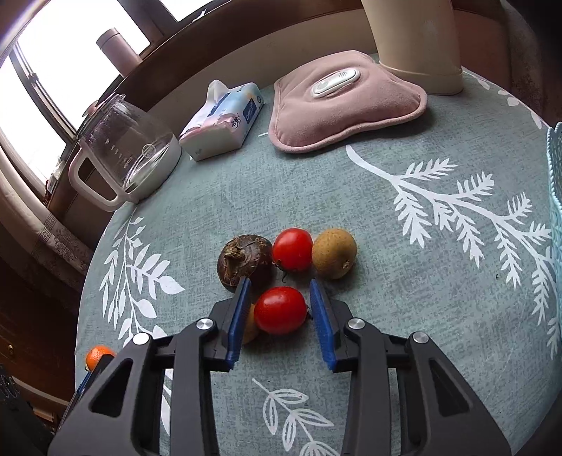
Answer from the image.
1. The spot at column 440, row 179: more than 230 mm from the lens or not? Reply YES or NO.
NO
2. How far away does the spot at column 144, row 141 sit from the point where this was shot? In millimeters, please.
302 mm
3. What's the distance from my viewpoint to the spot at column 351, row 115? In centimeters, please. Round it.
17 cm
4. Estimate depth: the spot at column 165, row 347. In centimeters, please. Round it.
7 cm
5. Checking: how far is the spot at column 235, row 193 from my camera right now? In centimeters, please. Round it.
21 cm
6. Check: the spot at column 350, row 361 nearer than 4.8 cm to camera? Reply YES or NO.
NO
